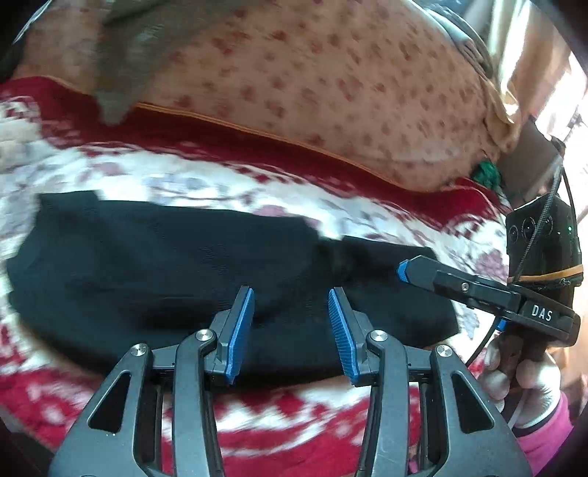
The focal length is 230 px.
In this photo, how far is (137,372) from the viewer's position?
5.4cm

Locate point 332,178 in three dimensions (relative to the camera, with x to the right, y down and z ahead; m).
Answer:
(0.077, -0.118, 0.410)

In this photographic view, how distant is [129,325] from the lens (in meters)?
0.11

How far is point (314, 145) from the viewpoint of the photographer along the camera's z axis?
1.362 ft

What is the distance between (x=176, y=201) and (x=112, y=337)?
157 mm

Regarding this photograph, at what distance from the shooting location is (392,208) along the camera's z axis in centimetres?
42.6

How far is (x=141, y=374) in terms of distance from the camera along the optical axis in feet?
0.18

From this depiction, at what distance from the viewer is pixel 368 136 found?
43.5 cm

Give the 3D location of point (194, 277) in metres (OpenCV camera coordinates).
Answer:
(-0.071, 0.027, 0.153)

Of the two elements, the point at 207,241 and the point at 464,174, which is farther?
the point at 464,174

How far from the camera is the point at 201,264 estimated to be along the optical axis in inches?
6.42

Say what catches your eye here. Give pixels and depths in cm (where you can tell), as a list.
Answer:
- black pants (176, 264): 15.3 cm
- grey cloth (140, 48)
- floral cushion (331, 84): 36.9 cm

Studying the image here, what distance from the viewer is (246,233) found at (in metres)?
0.20

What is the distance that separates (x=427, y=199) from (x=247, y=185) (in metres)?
0.50

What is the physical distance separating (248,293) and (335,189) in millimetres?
308

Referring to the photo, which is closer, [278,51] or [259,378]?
[259,378]

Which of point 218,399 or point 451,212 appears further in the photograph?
point 451,212

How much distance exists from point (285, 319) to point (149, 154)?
29.5 centimetres
